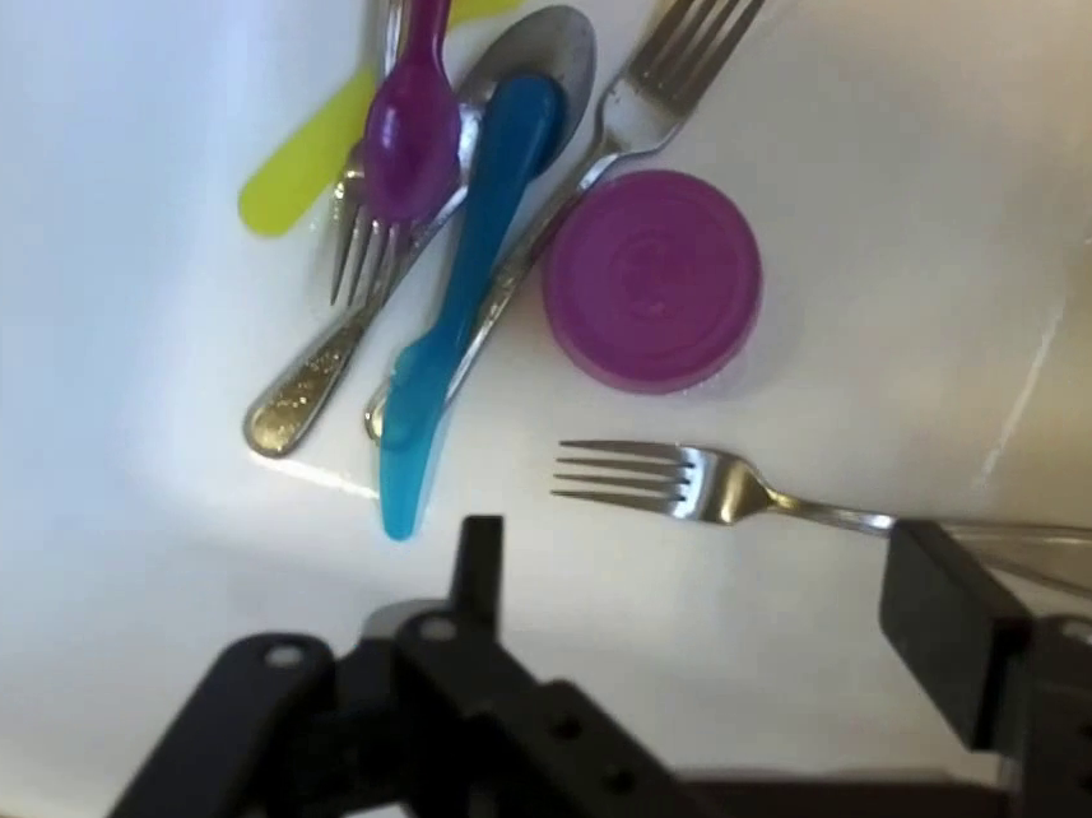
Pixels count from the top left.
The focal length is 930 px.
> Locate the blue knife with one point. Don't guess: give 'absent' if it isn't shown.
(464, 300)
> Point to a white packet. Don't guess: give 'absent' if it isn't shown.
absent
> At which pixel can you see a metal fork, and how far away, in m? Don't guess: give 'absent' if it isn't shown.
(716, 488), 0.34m
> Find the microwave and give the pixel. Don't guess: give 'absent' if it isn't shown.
absent
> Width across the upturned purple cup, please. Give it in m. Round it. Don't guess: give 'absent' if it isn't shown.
0.06m.
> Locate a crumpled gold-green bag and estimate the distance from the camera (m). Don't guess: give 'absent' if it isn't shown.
absent
